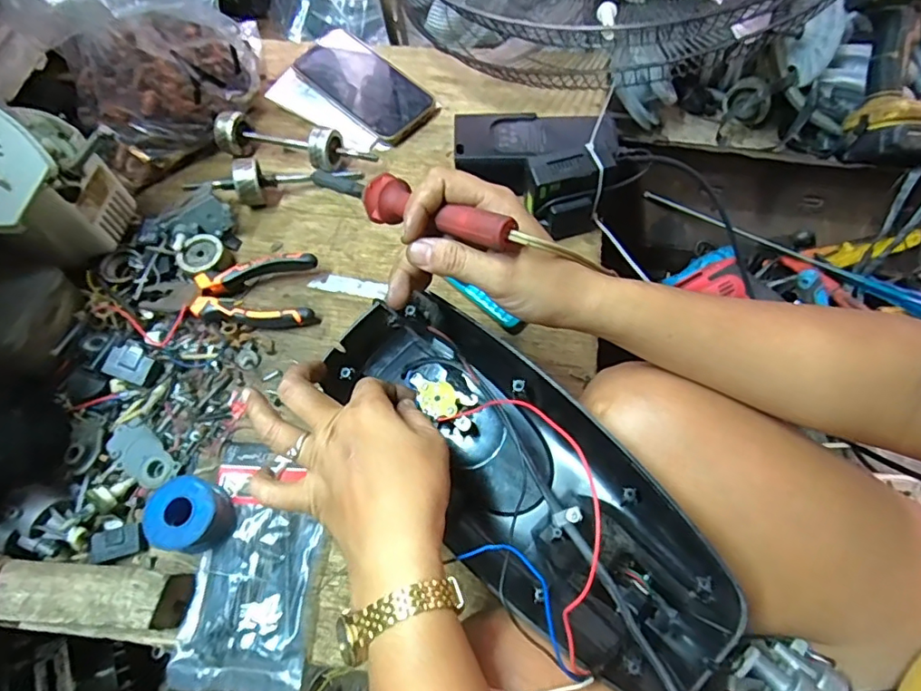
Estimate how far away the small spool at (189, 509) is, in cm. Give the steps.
Opposite edges: (141, 517), (236, 516)
Real size parallel to the image plane ≈ 7.3 cm
Size in pixels = √((236 − 141)² + (517 − 516)²) = 95 px
Focal length ≈ 550 px
Depth = focal length × real size ÷ size in pixels = 550 × 7.3 ÷ 95 = 42.3 cm
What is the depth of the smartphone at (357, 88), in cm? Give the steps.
Opposite edges: (313, 45), (419, 129)
Real size parallel to the image plane ≈ 15.0 cm
Size in pixels = √((419 − 313)² + (129 − 45)²) = 135 px
Depth = focal length × real size ÷ size in pixels = 550 × 15.0 ÷ 135 = 61.1 cm
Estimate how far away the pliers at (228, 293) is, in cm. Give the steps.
Opposite edges: (165, 300), (317, 261)
Real size parallel to the image plane ≈ 14.4 cm
Size in pixels = √((317 − 165)² + (300 − 261)²) = 157 px
Depth = focal length × real size ÷ size in pixels = 550 × 14.4 ÷ 157 = 50.4 cm
